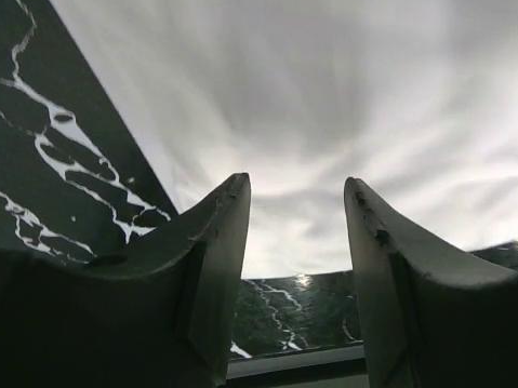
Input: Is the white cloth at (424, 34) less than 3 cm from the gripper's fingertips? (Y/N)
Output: N
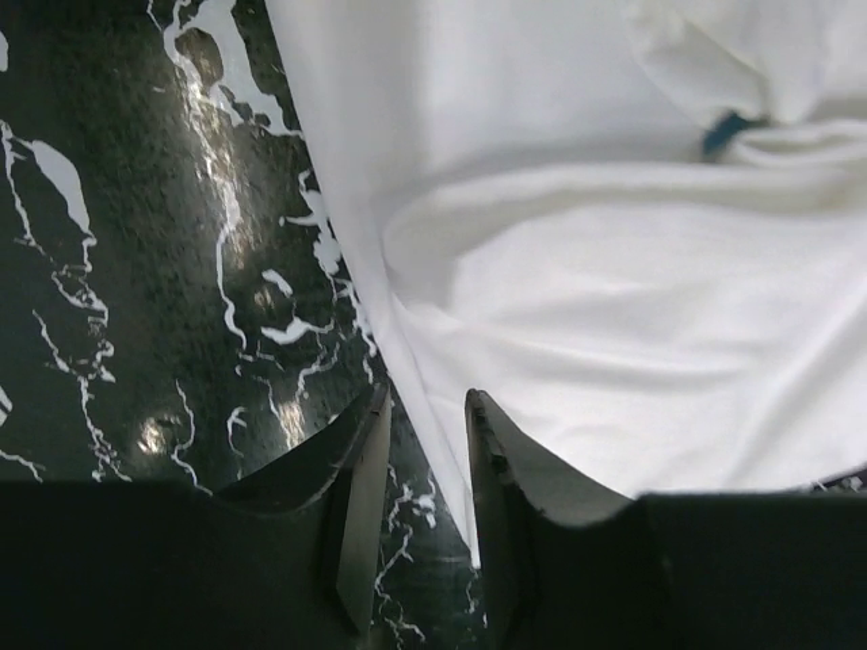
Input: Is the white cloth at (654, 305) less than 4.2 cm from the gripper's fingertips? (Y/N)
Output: N
